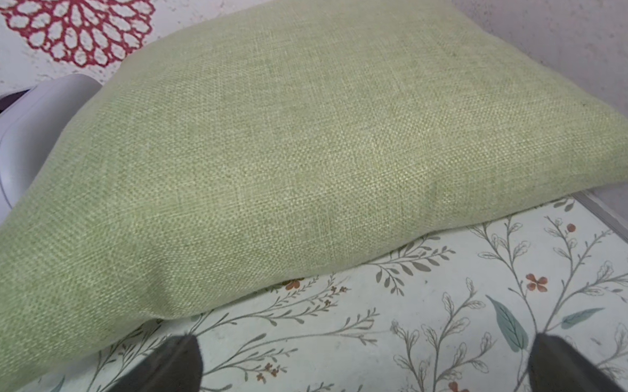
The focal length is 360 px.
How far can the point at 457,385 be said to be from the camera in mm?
197

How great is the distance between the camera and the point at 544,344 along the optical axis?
0.087 metres

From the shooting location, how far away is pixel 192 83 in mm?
225

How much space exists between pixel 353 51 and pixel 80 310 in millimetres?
195

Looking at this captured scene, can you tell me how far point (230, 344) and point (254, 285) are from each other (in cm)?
5.6

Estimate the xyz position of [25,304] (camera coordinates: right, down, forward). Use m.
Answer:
(-0.123, 0.042, 0.181)

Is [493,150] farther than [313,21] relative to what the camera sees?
No

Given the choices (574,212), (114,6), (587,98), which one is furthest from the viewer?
(114,6)

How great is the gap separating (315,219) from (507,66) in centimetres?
15.7

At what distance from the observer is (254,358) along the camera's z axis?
23.9 centimetres

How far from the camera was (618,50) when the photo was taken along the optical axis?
252 mm

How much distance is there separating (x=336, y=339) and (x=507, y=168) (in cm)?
14.4

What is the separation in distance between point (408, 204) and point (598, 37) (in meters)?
0.243

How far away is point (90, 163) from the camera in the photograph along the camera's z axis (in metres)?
0.202

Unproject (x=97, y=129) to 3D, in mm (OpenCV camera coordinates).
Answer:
(-121, -37, 220)

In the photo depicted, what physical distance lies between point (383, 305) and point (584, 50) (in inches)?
10.92

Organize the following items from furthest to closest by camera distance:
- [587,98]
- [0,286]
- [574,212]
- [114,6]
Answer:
[114,6] → [574,212] → [587,98] → [0,286]

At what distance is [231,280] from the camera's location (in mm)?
205

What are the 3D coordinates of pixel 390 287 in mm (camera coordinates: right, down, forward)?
(55, 58, 251)

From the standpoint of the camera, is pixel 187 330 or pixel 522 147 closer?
pixel 522 147

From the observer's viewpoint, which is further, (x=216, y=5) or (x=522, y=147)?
(x=216, y=5)

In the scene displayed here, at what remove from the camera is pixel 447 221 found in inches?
8.58

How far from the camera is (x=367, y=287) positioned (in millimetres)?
256
